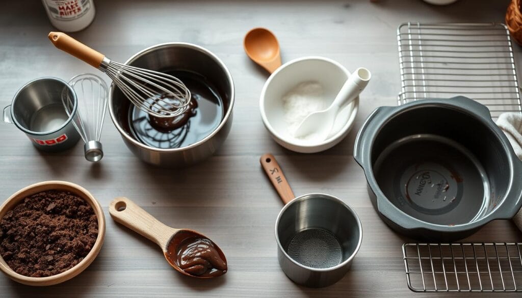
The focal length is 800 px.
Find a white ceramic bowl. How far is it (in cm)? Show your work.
Position in the image: (288, 82)
Edge pixels: (278, 143), (332, 60)
Span in the image = sqrt((332 - 278)^2 + (143 - 60)^2) = 99 px
True span ≈ 15.2 cm
Depth = focal length * true span / span in the image = 800 * 15.2 / 99 = 122.8 cm
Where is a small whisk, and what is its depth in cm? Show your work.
Position in the image: (133, 80)
Edge pixels: (48, 35), (186, 108)
Span in the image = sqrt((186 - 48)^2 + (108 - 35)^2) = 156 px
True span ≈ 22.8 cm
Depth = focal length * true span / span in the image = 800 * 22.8 / 156 = 116.9 cm
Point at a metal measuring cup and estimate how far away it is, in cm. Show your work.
Position in the image: (313, 233)
Edge pixels: (269, 154), (338, 280)
Span in the image = sqrt((338 - 269)^2 + (280 - 154)^2) = 144 px
True span ≈ 20.5 cm
Depth = focal length * true span / span in the image = 800 * 20.5 / 144 = 113.9 cm
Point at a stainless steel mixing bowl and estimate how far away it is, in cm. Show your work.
Position in the image: (176, 63)
Edge pixels: (155, 164), (195, 45)
Span in the image = sqrt((195 - 155)^2 + (164 - 45)^2) = 126 px
True span ≈ 18.5 cm
Depth = focal length * true span / span in the image = 800 * 18.5 / 126 = 117.5 cm
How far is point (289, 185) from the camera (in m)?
1.183
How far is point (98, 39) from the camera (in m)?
1.307
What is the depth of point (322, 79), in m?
1.248
